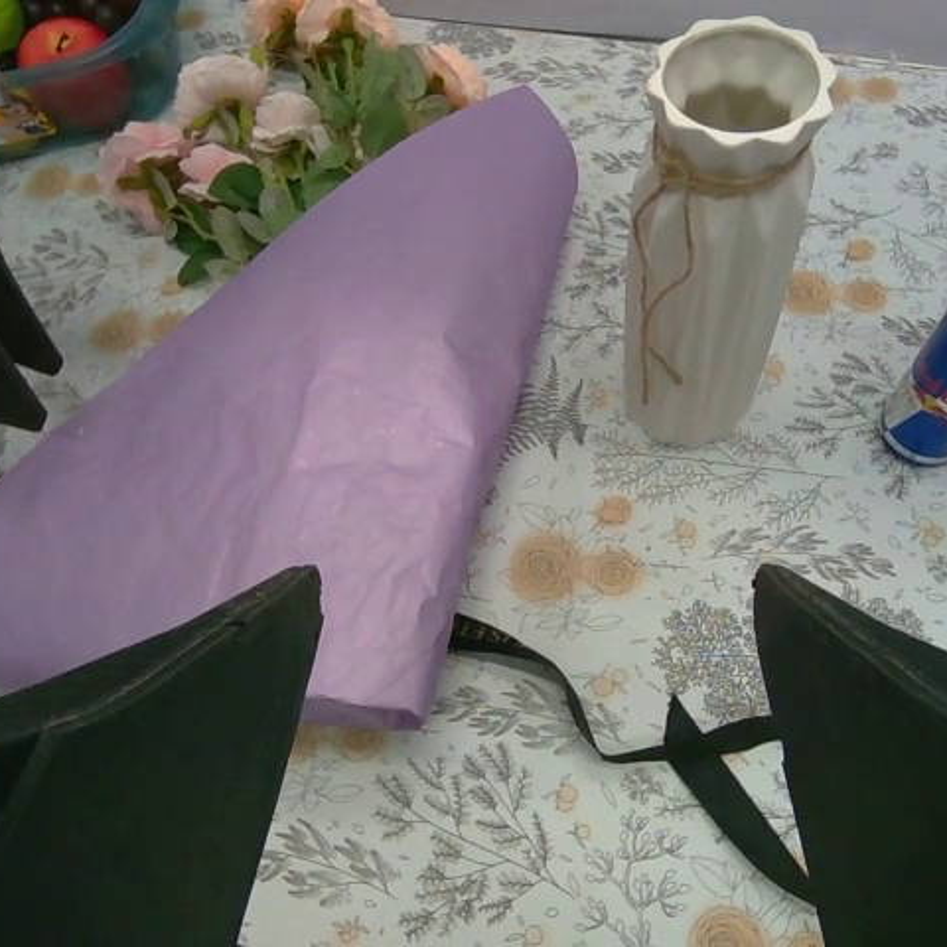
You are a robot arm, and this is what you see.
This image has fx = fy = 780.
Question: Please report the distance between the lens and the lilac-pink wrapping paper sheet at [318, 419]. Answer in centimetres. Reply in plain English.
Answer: The estimated depth of the lilac-pink wrapping paper sheet at [318, 419] from the camera is 41.6 centimetres.

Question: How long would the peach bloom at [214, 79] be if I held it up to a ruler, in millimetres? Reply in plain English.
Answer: The estimated length of the peach bloom at [214, 79] is 68 millimetres.

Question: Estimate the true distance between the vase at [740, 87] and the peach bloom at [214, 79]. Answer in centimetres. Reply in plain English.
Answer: distance from the vase at [740, 87] to the peach bloom at [214, 79] is roughly 41.2 centimetres

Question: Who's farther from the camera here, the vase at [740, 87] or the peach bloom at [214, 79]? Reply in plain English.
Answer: Of the vase at [740, 87] and the peach bloom at [214, 79], the one sitting further away is the peach bloom.

